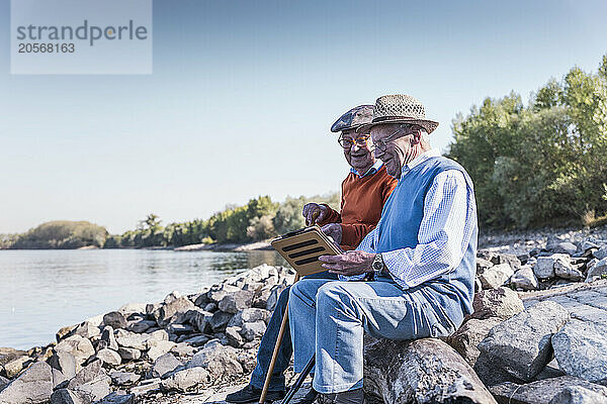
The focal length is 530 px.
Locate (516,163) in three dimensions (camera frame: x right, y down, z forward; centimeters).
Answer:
(1091, -200, 2723)

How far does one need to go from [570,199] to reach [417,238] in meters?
25.9

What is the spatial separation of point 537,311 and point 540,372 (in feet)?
1.22

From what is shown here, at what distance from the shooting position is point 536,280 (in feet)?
22.0

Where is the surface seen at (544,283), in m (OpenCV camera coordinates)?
(3.23, 1.09, 7.12)

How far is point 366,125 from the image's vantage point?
3139mm

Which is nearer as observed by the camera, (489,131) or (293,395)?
(293,395)

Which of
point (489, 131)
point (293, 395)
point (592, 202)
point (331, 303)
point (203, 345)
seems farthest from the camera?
point (489, 131)

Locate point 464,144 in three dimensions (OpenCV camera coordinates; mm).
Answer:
(9447, -3347, 31125)

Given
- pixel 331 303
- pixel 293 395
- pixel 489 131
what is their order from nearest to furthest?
pixel 331 303 → pixel 293 395 → pixel 489 131

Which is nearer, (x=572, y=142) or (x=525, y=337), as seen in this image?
(x=525, y=337)

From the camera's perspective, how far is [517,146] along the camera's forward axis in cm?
2783

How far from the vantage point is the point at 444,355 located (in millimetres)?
2326

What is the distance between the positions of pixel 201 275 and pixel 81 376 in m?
15.0

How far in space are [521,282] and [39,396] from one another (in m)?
5.38

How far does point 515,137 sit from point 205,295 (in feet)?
77.9

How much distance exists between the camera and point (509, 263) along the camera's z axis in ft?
29.3

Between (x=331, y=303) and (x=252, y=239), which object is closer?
(x=331, y=303)

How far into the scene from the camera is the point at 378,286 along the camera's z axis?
8.04 feet

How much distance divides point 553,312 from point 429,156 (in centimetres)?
111

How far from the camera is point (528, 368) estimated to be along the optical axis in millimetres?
2584

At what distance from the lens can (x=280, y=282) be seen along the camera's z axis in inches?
345

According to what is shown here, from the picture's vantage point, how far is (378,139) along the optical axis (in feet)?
9.25
